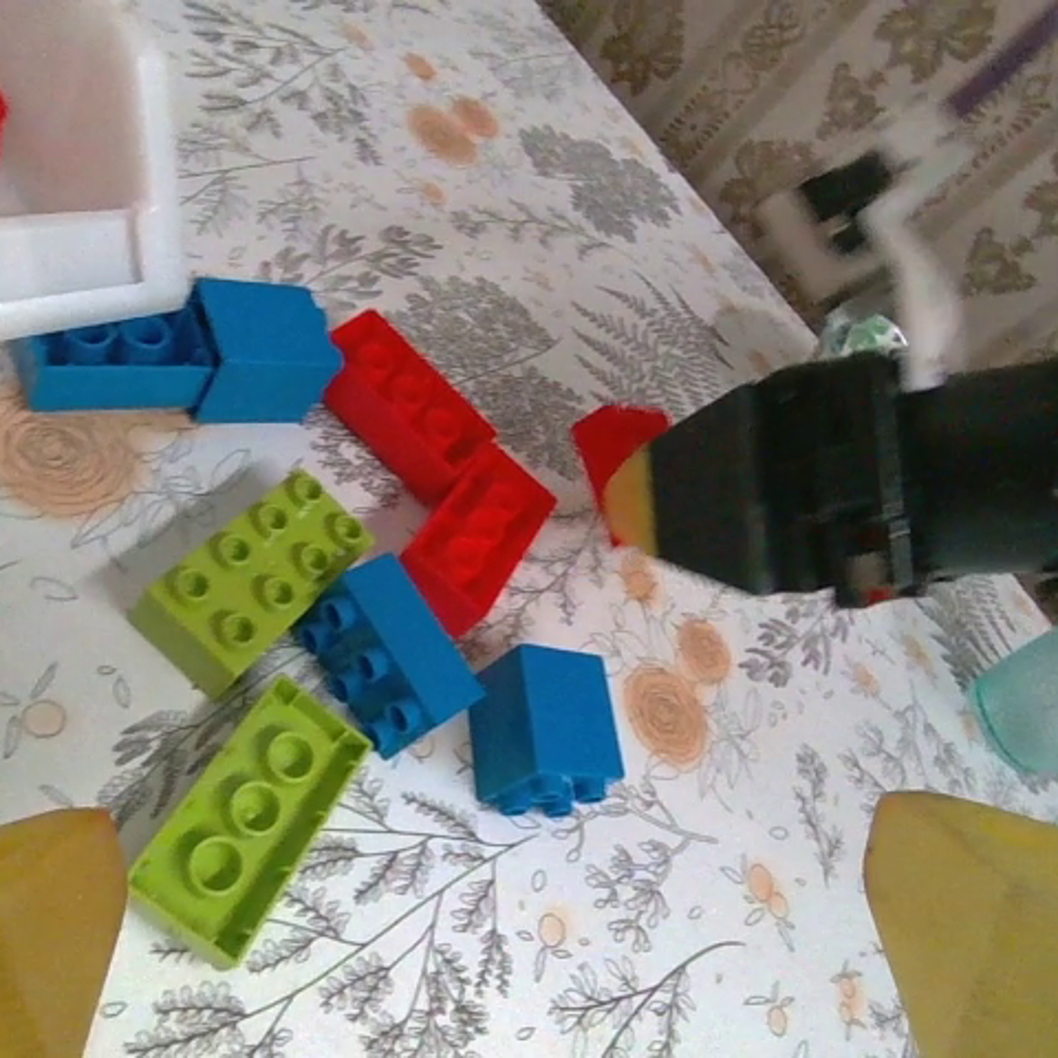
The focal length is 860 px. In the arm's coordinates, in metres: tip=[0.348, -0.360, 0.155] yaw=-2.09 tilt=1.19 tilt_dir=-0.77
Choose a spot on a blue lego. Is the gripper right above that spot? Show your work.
Blue lego: pixel (404, 677)
Going straight down, the gripper lands at: (165, 1019)
Gap right in the picture ≈ 0.036 m
Gap up in the picture ≈ 0.078 m
Picture right, in the arm's axes = (cos(yaw), sin(yaw)) = (cos(-2.09), sin(-2.09)) = (-0.496, -0.868)
Picture up, in the arm's axes = (-sin(yaw), cos(yaw)) = (0.868, -0.496)
Move = gap right · picture right + gap up · picture up = 0.036 · (-0.496, -0.868) + 0.078 · (0.868, -0.496) = (0.050, -0.070) m
Target = tip + move = (0.348, -0.360) + (0.050, -0.070) = (0.398, -0.430) m
Length of the move = √(0.050² + (-0.070)²) = 0.086 m
Lined up (within 0.02 m)? 0.086 ≥ 0.02, so no
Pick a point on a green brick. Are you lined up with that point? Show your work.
Green brick: pixel (212, 876)
Going straight down, the gripper lands at: (165, 1019)
Gap right in the picture ≈ 0.002 m
Gap up in the picture ≈ 0.029 m
Picture right, in the arm's axes = (cos(yaw), sin(yaw)) = (cos(-2.09), sin(-2.09)) = (-0.496, -0.868)
Picture up, in the arm's axes = (-sin(yaw), cos(yaw)) = (0.868, -0.496)
Move = gap right · picture right + gap up · picture up = 0.002 · (-0.496, -0.868) + 0.029 · (0.868, -0.496) = (0.024, -0.016) m
Target = tip + move = (0.348, -0.360) + (0.024, -0.016) = (0.372, -0.376) m
Length of the move = √(0.024² + (-0.016)²) = 0.029 m
Lined up (within 0.02 m)? 0.029 ≥ 0.02, so no
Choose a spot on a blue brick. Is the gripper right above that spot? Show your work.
Blue brick: pixel (281, 358)
Going straight down, the gripper lands at: (165, 1019)
Gap right in the picture ≈ -0.013 m, ignoring height (the point only appears right of the landing spot because of the viewpoint)
Gap up in the picture ≈ 0.168 m
Picture right, in the arm's axes = (cos(yaw), sin(yaw)) = (cos(-2.09), sin(-2.09)) = (-0.496, -0.868)
Picture up, in the arm's axes = (-sin(yaw), cos(yaw)) = (0.868, -0.496)
Move = gap right · picture right + gap up · picture up = -0.013 · (-0.496, -0.868) + 0.168 · (0.868, -0.496) = (0.152, -0.072) m
Target = tip + move = (0.348, -0.360) + (0.152, -0.072) = (0.500, -0.432) m
Length of the move = √(0.152² + (-0.072)²) = 0.168 m
Lined up (within 0.02 m)? 0.168 ≥ 0.02, so no
